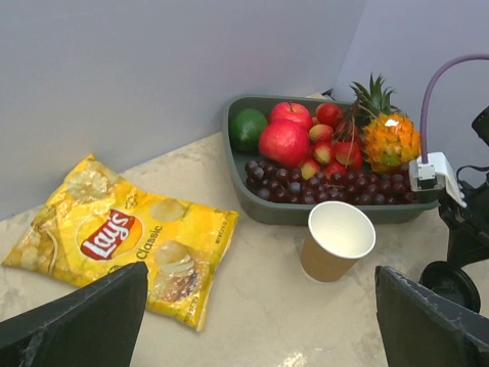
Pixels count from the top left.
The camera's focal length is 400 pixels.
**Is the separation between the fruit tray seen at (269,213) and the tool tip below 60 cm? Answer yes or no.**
Yes.

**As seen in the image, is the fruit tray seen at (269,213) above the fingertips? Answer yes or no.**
Yes.

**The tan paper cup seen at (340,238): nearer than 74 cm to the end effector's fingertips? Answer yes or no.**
Yes.

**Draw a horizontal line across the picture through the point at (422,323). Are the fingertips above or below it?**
Above.

